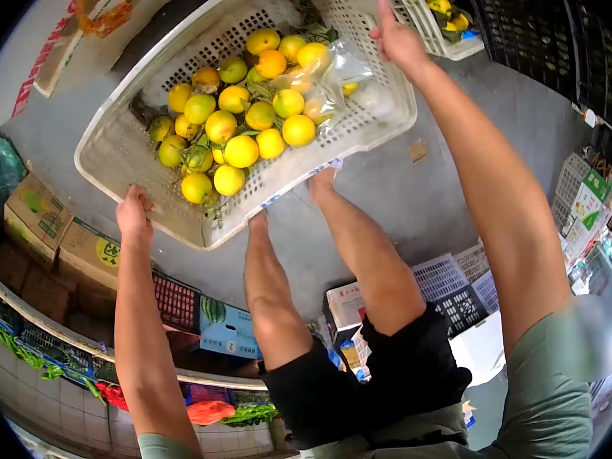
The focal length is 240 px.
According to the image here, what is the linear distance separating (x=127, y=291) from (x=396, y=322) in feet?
1.464

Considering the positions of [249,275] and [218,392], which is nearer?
[249,275]

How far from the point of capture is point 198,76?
16.77 inches

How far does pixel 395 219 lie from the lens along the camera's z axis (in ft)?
3.490

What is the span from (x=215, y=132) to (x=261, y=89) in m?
0.147

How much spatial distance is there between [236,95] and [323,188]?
0.389m

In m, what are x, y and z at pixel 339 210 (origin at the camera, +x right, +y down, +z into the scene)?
(0.086, -0.050, 0.611)

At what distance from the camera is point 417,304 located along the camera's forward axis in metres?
0.370

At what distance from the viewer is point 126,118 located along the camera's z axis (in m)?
0.419

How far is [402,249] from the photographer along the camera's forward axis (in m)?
1.240

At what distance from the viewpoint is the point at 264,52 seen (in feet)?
1.343

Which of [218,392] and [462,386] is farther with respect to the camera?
[218,392]

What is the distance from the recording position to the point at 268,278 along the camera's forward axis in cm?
55.7

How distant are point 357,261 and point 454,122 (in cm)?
34.7

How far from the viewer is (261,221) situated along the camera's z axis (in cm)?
75.3

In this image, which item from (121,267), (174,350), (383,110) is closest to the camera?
(121,267)

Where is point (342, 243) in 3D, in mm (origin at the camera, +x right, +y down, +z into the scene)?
(90, 34, 570)

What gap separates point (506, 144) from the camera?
159mm

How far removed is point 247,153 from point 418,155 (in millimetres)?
715

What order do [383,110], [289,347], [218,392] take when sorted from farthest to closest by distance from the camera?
[218,392], [383,110], [289,347]

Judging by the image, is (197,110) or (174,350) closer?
(197,110)

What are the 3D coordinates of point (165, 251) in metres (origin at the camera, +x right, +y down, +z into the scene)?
(-0.631, 0.100, 0.916)

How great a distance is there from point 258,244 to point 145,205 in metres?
0.344
